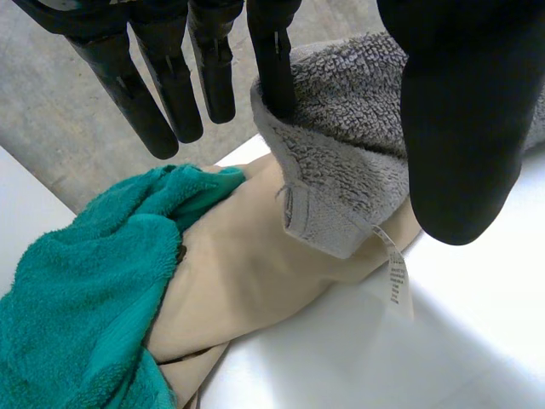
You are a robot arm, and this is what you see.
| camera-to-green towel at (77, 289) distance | 257 mm. |
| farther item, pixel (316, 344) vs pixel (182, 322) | Pixel (182, 322). |
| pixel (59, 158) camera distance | 570 mm. |
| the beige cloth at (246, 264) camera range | 227 mm. |
